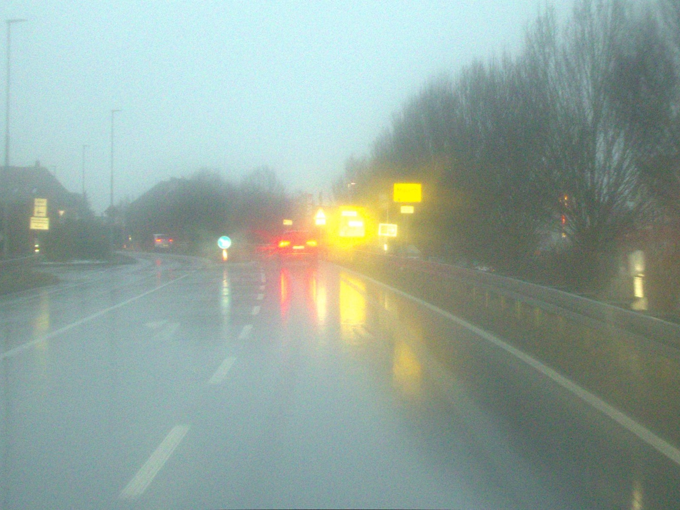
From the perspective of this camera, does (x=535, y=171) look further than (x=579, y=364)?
Yes

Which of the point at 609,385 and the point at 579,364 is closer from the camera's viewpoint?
the point at 609,385

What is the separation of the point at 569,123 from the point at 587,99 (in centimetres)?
67

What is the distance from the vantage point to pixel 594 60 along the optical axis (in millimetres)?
32605

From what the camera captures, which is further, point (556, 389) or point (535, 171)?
point (535, 171)

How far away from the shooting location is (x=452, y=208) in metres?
48.3

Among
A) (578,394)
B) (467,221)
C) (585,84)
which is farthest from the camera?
(467,221)

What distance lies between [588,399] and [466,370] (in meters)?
35.3

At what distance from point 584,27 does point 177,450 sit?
999 inches

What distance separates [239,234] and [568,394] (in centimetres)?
5652

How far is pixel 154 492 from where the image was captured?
8595mm

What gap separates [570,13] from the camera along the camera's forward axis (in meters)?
33.6

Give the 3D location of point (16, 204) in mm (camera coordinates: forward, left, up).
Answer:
(70802, 15782, 2435)

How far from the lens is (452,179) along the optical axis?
48299mm

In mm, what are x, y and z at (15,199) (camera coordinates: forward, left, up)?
(70663, 15786, 2678)

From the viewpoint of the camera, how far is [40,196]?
7109cm

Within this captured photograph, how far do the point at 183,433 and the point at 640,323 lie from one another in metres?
4.86

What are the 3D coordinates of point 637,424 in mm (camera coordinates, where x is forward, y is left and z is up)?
(11375, -2318, -1311)

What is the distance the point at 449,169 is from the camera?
158ft

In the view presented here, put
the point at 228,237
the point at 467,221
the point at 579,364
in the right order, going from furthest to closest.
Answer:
the point at 228,237 > the point at 467,221 > the point at 579,364

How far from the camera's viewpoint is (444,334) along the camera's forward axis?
4841cm

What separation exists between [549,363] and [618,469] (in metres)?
3.14

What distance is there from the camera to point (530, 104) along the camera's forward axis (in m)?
33.5
